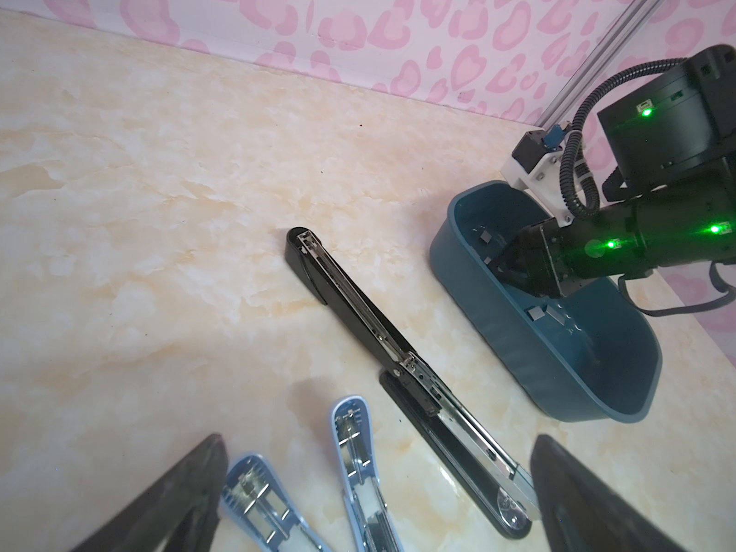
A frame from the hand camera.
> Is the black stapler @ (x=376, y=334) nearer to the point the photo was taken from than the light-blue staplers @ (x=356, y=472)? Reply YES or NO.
NO
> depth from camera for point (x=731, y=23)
I'd say 49.0 centimeters.
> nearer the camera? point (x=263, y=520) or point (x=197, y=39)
It's point (x=263, y=520).
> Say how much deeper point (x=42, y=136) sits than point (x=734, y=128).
Point (x=42, y=136) is 8.5 centimeters farther back.
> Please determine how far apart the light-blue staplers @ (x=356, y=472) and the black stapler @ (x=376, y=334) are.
My estimate is 9.0 centimeters.
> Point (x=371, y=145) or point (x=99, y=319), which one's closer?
Point (x=99, y=319) is the nearer one.
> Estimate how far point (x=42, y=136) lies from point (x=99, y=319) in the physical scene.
It's about 17.3 centimeters.
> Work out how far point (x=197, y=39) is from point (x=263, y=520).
Roughly 51.4 centimeters in a straight line.
